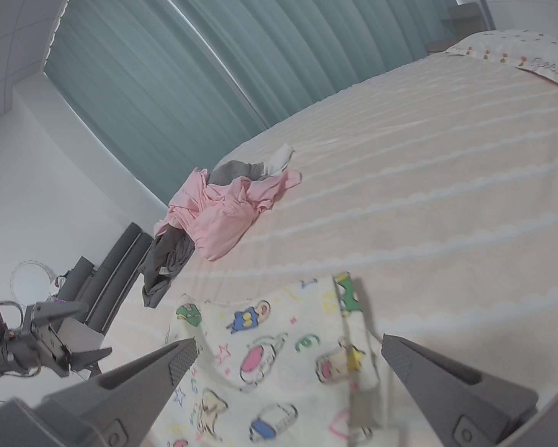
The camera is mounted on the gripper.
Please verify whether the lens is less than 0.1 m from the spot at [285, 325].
No
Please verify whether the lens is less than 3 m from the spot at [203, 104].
Yes
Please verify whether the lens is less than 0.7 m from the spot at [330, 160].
Yes
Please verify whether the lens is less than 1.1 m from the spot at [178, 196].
Yes
